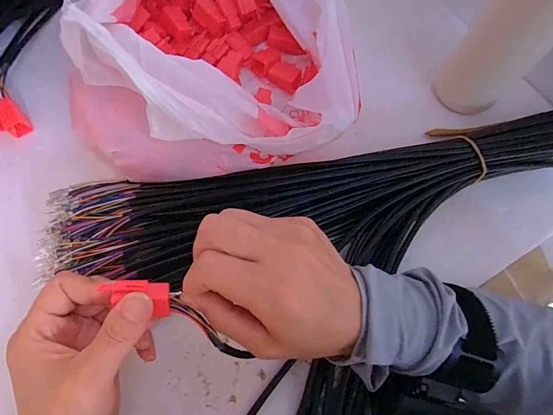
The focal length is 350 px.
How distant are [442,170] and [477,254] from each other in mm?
83

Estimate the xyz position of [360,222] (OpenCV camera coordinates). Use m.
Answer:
(0.069, 0.014, 0.302)

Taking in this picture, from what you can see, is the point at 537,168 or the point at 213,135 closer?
the point at 213,135

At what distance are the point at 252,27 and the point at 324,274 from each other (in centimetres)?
30.1

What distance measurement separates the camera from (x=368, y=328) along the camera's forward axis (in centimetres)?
19.9

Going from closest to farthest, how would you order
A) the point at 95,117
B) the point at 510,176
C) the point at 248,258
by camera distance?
the point at 248,258, the point at 95,117, the point at 510,176

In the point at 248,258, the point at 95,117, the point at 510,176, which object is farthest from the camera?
the point at 510,176

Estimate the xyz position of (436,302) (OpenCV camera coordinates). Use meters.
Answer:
(0.098, 0.060, 0.223)

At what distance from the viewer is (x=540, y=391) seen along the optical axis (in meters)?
0.24

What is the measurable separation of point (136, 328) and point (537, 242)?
0.35 meters

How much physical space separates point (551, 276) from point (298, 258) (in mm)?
280

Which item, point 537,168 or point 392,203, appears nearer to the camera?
point 392,203

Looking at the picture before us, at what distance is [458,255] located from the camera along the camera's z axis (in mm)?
322

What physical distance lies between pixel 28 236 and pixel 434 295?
0.31 metres

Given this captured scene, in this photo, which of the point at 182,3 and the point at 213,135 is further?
the point at 182,3

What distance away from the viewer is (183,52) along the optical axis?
14.09 inches

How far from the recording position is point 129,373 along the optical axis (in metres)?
0.24

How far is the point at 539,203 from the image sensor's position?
1.145ft

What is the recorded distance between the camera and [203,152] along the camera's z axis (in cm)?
28.1

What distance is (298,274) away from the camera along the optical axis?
0.17 m

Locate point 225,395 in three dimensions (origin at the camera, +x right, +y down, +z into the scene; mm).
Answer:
(-38, 139, 244)

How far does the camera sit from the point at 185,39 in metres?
0.36

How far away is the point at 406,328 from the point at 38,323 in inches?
8.24
